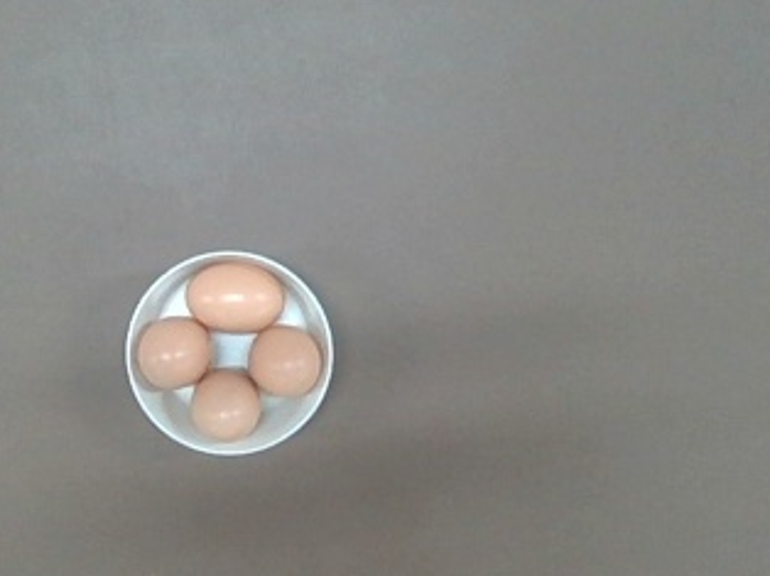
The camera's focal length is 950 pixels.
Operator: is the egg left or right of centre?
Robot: Left.
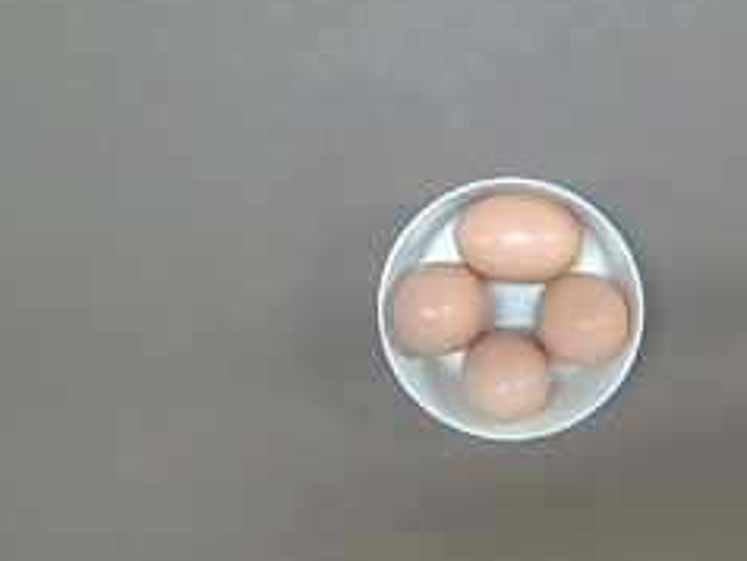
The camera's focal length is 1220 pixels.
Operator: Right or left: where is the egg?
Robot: Right.
